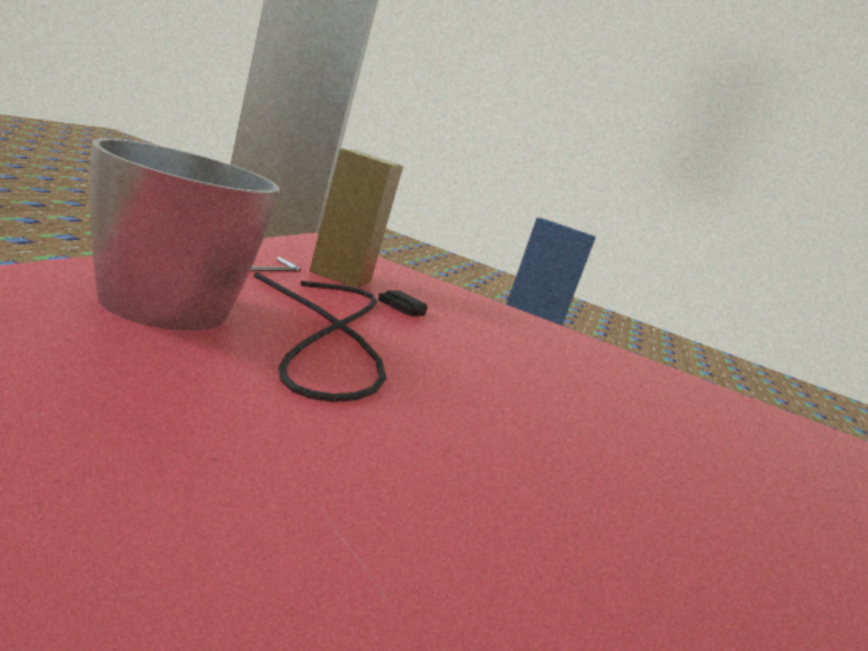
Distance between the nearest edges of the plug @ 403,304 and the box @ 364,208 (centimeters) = 3 cm
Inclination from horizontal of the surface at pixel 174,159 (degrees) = 87 deg
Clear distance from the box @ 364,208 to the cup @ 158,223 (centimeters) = 13 cm
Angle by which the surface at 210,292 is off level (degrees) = 78 deg
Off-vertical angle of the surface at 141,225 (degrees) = 8 deg
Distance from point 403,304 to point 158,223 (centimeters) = 23 cm
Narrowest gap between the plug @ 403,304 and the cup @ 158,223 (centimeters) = 14 cm
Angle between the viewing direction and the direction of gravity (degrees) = 74 deg
